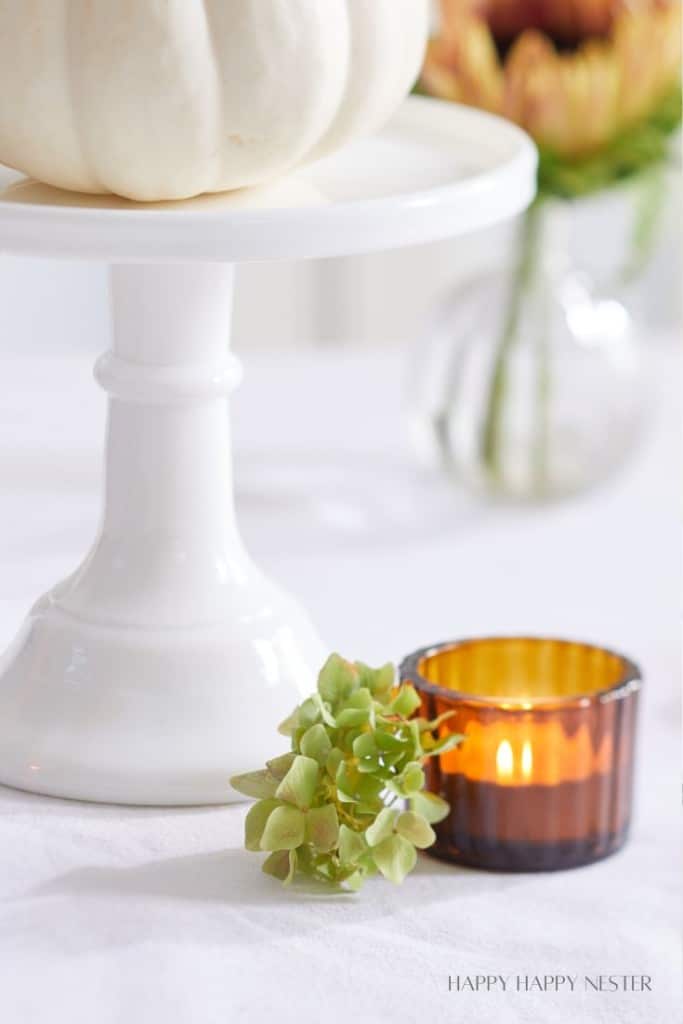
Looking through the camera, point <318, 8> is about 29 in away.
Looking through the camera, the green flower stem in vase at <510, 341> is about 44 in away.
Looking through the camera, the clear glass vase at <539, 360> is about 44 in away.
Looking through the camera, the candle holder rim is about 30 in away.
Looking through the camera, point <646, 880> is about 31 in away.
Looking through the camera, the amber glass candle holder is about 30 in away.
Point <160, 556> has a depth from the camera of 31 in.
